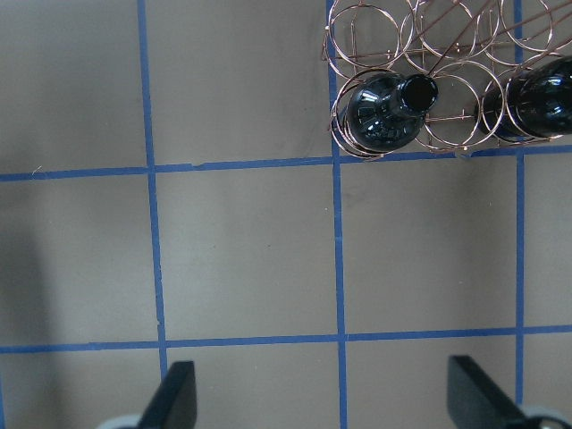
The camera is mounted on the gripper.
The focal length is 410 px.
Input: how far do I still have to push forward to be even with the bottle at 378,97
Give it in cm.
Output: 21.3 centimeters
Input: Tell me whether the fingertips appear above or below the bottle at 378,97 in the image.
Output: below
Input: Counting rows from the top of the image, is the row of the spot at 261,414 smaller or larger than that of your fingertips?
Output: larger
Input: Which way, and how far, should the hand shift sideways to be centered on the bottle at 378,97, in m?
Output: 0.066 meters right
